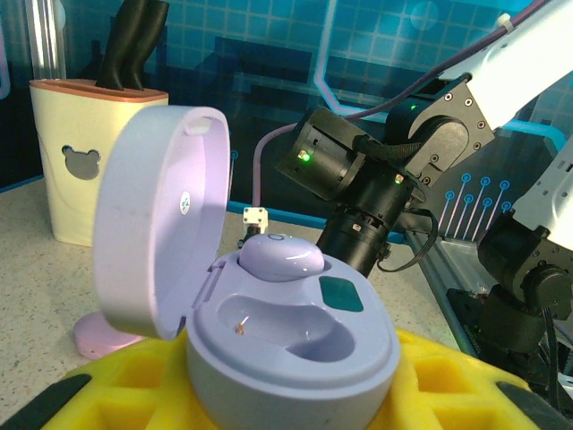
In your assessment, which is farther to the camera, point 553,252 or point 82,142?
point 82,142

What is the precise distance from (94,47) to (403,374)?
77.0 centimetres

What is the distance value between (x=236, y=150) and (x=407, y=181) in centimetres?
44.2

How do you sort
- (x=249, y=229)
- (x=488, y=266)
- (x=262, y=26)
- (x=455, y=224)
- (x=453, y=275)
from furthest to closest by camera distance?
(x=455, y=224) → (x=262, y=26) → (x=453, y=275) → (x=488, y=266) → (x=249, y=229)

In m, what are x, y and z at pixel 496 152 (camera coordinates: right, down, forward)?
(0.384, -0.113, 0.631)

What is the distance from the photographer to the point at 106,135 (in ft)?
1.324

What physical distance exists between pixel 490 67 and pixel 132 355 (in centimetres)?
30.9

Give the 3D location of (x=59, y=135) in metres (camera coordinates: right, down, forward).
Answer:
(-0.267, -0.093, 0.406)

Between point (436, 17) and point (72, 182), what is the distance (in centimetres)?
60.2

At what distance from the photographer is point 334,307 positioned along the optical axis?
6.9cm

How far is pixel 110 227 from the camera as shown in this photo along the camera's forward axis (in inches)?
2.05

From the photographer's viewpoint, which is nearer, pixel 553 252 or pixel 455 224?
pixel 553 252

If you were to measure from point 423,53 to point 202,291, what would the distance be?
644 mm

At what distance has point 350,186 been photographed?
0.312 metres

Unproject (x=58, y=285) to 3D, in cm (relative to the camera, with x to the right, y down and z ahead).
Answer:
(-25.5, 7.9, 38.7)

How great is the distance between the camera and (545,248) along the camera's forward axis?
12.86 inches

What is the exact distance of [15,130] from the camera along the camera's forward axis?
623 millimetres

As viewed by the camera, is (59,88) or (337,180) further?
(59,88)

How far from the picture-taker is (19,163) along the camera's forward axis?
2.111 feet

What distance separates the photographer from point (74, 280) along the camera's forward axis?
15.72 inches

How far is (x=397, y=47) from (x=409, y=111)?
36.5 centimetres

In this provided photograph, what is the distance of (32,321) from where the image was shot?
0.334 m

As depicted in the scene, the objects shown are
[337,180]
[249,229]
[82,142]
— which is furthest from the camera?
[82,142]
